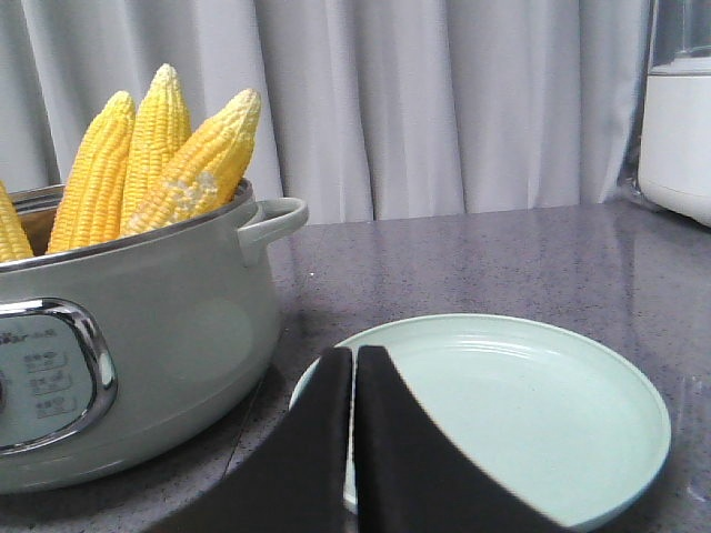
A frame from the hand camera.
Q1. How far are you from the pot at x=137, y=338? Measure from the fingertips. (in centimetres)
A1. The gap is 19.0 cm.

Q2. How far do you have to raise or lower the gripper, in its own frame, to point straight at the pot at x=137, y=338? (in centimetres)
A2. The TCP, moving up or down in the end effector's frame to center on the pot at x=137, y=338, needs to go 6.9 cm down.

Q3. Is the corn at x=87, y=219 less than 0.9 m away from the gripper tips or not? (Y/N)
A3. Y

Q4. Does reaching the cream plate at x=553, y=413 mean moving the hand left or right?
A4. My answer: right.

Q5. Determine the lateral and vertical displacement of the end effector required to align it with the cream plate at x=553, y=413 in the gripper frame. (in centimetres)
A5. It's 11.4 cm to the right and 12.9 cm down in the gripper's frame.

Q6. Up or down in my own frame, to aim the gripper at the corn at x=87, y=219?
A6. For pointing at the corn at x=87, y=219, the required vertical shift in the gripper's own frame is down.

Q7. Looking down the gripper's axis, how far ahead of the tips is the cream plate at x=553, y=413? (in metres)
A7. I'd say 0.158 m.

